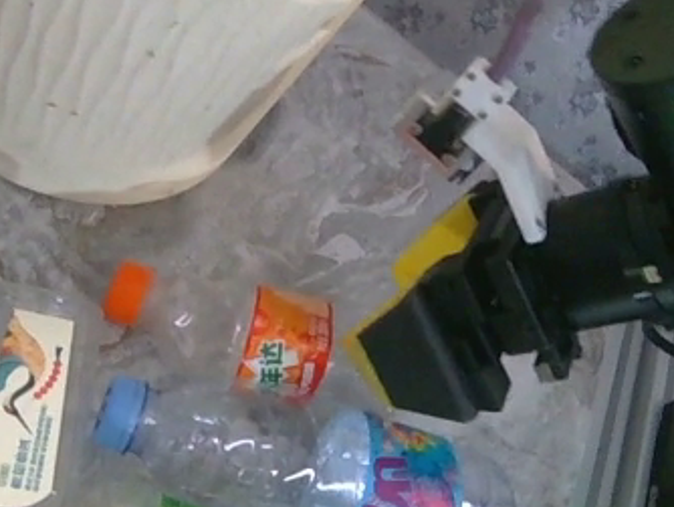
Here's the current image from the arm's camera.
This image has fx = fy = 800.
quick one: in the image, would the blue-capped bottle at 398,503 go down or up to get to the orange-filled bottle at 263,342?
up
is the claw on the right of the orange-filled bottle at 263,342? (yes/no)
yes
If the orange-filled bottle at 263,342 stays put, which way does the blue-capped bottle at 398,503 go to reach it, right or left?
left
